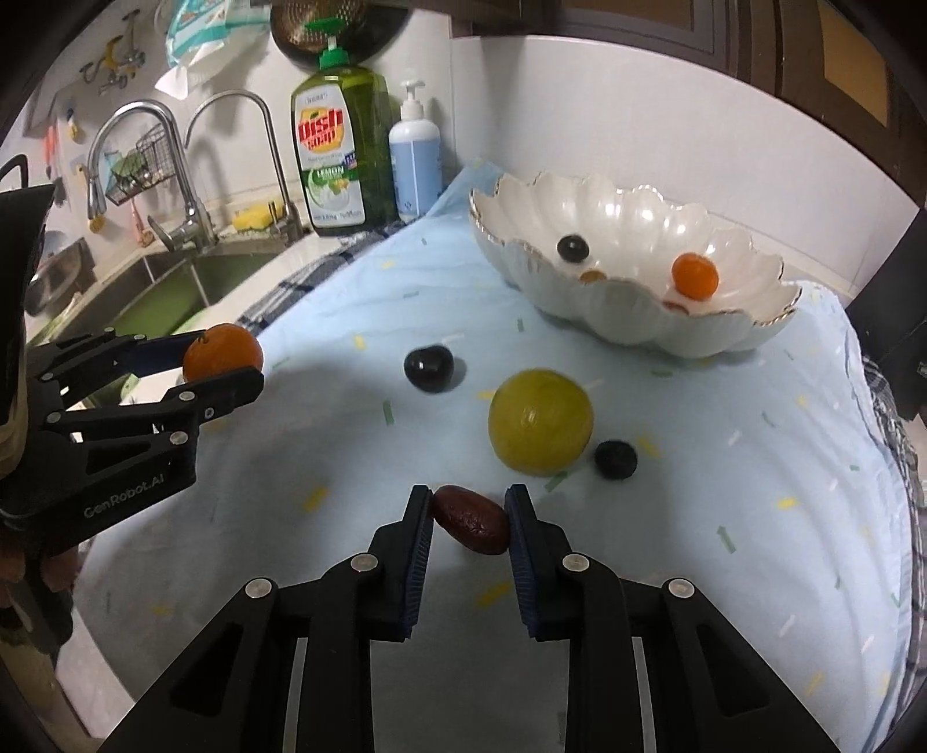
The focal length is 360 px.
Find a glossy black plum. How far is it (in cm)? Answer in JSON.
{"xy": [429, 368], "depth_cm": 19.5}
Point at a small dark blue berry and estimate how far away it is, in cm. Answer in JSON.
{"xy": [616, 459], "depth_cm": 16.0}
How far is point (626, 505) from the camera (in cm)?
15.2
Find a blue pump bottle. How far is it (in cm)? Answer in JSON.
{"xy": [415, 168], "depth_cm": 34.1}
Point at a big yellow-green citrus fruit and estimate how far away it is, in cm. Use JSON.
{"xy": [540, 429], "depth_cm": 14.2}
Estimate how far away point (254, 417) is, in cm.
19.2
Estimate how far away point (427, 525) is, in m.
0.104
